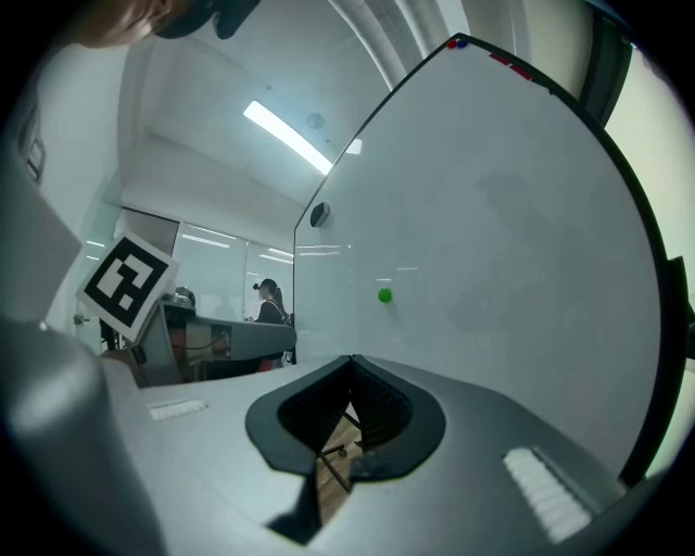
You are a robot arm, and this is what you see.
I'd like the distance from the camera to the spot at (344, 260). Measure in centimetres.
47 cm.

From where this photo was taken, how far away is the spot at (282, 257)? Measure in centimetres.
274 cm.

Tell me the distance between the camera and the spot at (367, 280). Measure in centimetres.
38 cm.

Is the spot at (366, 344) more remote from the camera than the spot at (204, 330)? Reply YES or NO.
YES.

Let me know whether the spot at (287, 137) is farther from the camera than 60 cm. Reply YES or NO.
YES.

In this picture, how far from the camera is the spot at (440, 215)? Measure in centimetres.
23 cm.

Using depth, how far is the spot at (344, 260) from the spot at (367, 280)? Measure in centimetres.
12 cm.

